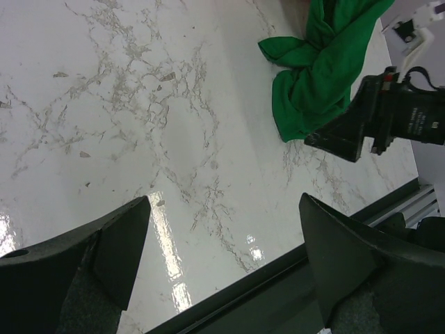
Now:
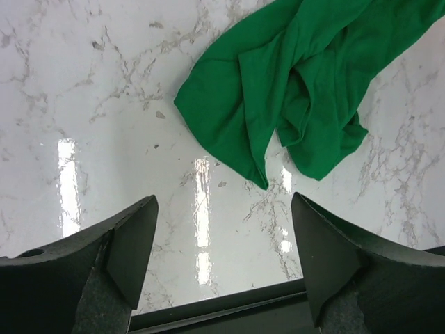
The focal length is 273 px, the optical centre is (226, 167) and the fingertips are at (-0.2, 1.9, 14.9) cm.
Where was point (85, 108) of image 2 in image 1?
[5, 166]
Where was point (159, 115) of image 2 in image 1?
[83, 155]
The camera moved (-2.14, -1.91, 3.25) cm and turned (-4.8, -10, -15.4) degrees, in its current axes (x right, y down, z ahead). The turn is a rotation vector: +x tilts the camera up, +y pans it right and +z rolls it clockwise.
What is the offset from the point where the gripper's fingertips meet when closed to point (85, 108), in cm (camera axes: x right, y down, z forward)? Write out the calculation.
In image 1: (5, 166)
Lens distortion: small, but there's too little parallax to triangulate reliably
Depth ≈ 26.0 cm
Right of the camera = (x - centre x) · depth / focal length = (85 - 226) · 26.0 / 273 = -13.4 cm
Down from the camera = (y - centre y) · depth / focal length = (108 - 167) · 26.0 / 273 = -5.6 cm
Offset = (right, down, depth) - fingertips = (-13.4, -5.6, 26.0) - (-0.2, 1.9, 14.9) = (-13.2, -7.5, 11.1) cm
Between the fingers? no
